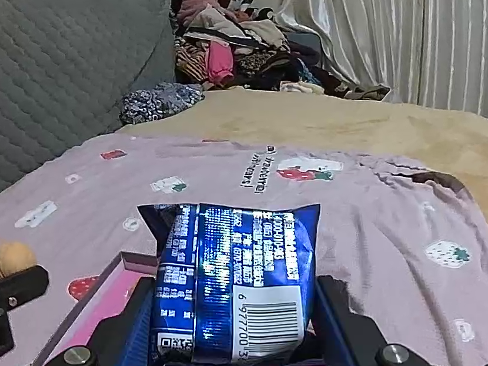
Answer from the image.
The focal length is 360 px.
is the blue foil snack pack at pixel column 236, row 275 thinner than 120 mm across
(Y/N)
Y
